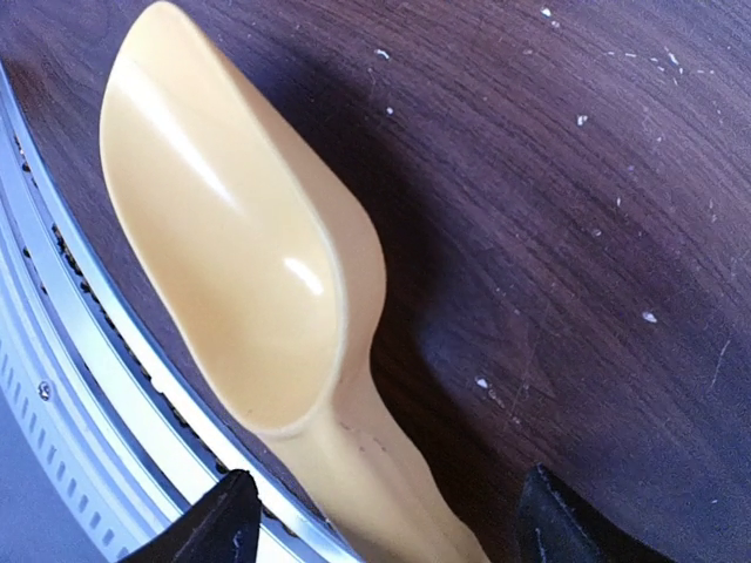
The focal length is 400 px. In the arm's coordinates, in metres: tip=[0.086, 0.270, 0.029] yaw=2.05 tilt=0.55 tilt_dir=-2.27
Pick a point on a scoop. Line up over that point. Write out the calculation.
Scoop: at (256, 249)
Going straight down, the gripper lands at: (387, 491)
Gap right in the image ≈ -0.033 m
Gap up in the image ≈ 0.063 m
Image right, in the arm's axes = (cos(yaw), sin(yaw)) = (cos(2.05), sin(2.05)) = (-0.461, 0.887)
Image up, in the arm's axes = (-sin(yaw), cos(yaw)) = (-0.887, -0.461)
Move = gap right × image right + gap up × image up = -0.033 × (-0.461, 0.887) + 0.063 × (-0.887, -0.461) = (-0.041, -0.058) m
New position = tip + move = (0.086, 0.270) + (-0.041, -0.058) = (0.045, 0.212) m
Length of the move = √((-0.041)² + (-0.058)²) = 0.071 m
Lined up to begin with (within 0.02 m)? 0.071 ≥ 0.02, so no
